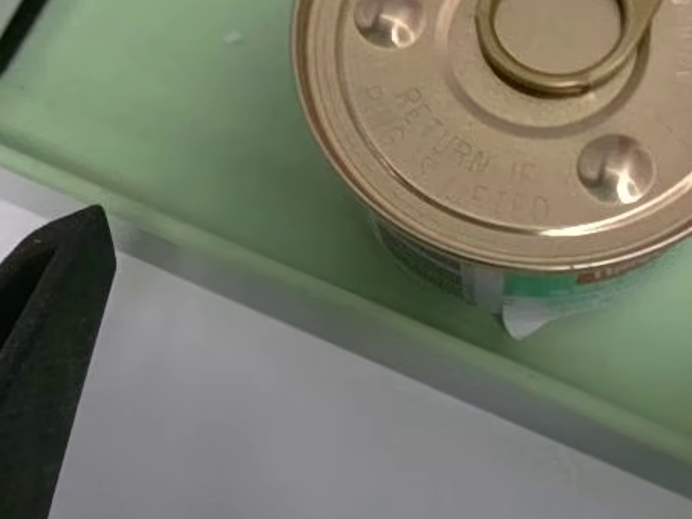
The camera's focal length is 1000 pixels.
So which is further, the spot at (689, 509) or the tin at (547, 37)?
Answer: The spot at (689, 509).
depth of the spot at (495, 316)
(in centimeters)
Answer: About 15.2 centimeters.
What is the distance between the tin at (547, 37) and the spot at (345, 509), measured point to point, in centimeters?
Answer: About 7.6 centimeters.
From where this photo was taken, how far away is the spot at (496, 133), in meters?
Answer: About 0.121 meters.
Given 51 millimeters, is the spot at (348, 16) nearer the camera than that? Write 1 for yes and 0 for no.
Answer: 0
